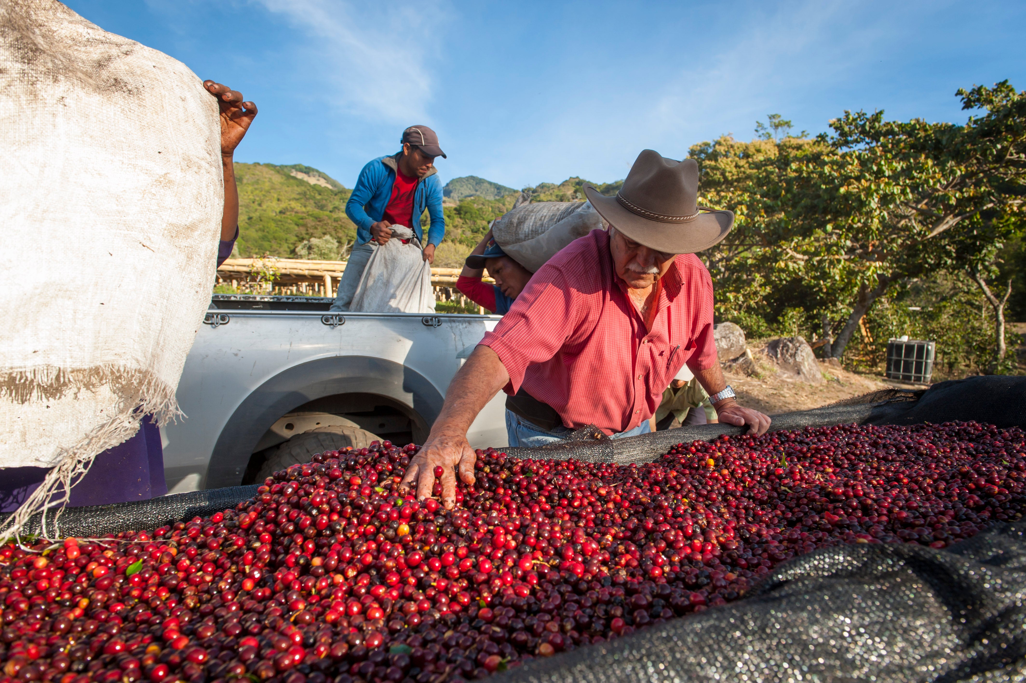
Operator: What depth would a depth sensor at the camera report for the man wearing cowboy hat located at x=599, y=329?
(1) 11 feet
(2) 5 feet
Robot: (2)
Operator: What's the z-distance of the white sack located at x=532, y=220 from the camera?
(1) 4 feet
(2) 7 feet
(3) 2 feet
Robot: (2)
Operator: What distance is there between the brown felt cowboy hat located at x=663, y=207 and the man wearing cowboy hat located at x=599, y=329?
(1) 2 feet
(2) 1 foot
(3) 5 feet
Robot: (2)
